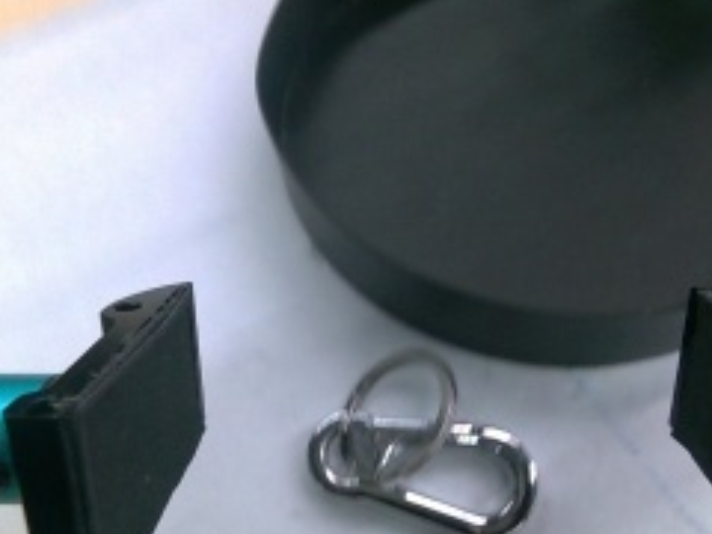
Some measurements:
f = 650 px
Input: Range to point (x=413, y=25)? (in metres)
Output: 0.205 m
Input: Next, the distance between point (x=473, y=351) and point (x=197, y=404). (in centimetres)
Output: 7.3 cm
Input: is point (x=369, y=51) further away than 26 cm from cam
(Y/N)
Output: N
